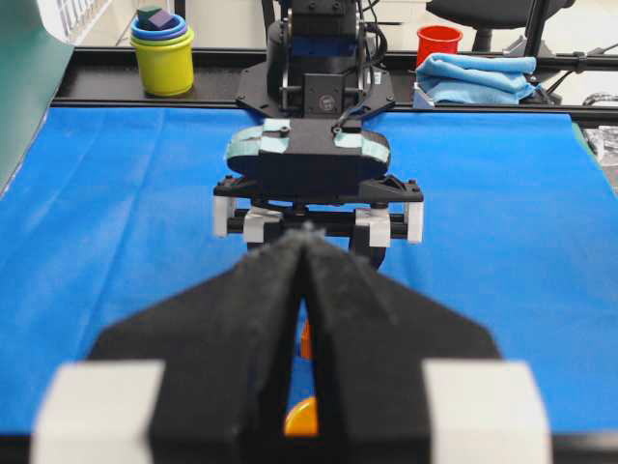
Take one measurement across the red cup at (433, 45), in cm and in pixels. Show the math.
Actual span ≈ 6.2 cm
Opposite edges: (418, 45), (457, 46)
Span in the image = √((457 − 418)² + (46 − 45)²) = 39 px
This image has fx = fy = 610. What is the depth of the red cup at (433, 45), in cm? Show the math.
Depth = focal length × actual span / span in the image = 610 × 6.2 / 39 = 97.0 cm
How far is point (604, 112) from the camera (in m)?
0.880
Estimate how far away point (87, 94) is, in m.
0.891
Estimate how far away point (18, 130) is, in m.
0.740
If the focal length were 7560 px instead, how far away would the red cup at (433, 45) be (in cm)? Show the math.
Depth = focal length × actual span / span in the image = 7560 × 6.2 / 39 = 1201.8 cm
